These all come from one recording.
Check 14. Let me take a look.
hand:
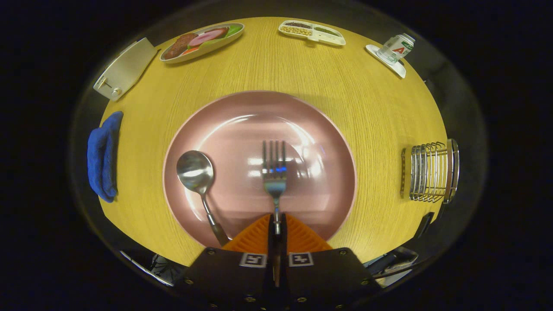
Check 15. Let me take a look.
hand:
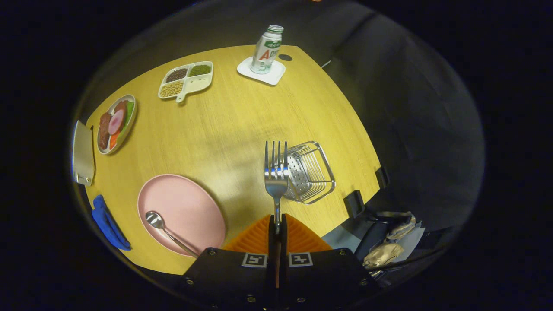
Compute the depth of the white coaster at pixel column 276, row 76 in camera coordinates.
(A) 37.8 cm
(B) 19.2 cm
(A) 37.8 cm
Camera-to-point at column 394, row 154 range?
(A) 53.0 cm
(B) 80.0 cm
(A) 53.0 cm
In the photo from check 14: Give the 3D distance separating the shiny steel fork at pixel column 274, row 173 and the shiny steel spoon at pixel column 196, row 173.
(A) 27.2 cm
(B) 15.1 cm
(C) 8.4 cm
(C) 8.4 cm
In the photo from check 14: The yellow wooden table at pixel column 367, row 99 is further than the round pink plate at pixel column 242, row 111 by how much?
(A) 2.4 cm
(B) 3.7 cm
(B) 3.7 cm
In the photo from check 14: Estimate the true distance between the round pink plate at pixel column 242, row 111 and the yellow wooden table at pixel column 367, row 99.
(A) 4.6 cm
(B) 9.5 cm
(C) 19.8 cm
(C) 19.8 cm
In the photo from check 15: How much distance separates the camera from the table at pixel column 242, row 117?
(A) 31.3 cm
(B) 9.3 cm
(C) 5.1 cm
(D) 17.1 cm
(A) 31.3 cm
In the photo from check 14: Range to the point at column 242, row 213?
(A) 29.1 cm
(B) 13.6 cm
(B) 13.6 cm
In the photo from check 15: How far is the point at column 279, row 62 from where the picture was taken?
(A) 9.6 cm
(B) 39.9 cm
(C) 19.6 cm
(B) 39.9 cm
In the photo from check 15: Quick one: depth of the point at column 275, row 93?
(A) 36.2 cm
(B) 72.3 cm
(A) 36.2 cm
